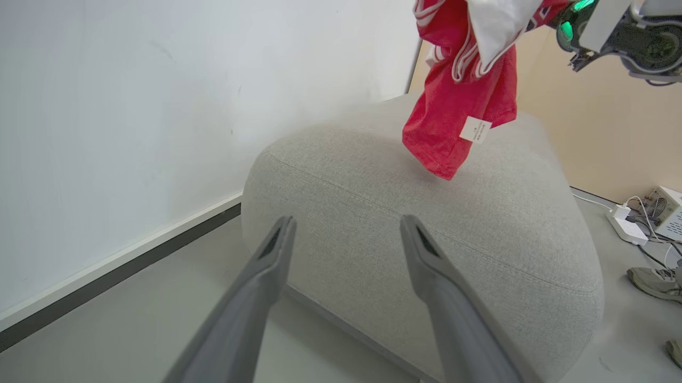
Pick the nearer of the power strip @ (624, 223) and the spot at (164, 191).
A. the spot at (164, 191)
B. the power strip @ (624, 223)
A

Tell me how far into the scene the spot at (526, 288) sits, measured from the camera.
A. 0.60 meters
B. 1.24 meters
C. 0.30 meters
C

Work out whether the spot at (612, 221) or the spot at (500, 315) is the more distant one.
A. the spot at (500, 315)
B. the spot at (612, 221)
B

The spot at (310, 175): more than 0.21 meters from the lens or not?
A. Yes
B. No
A

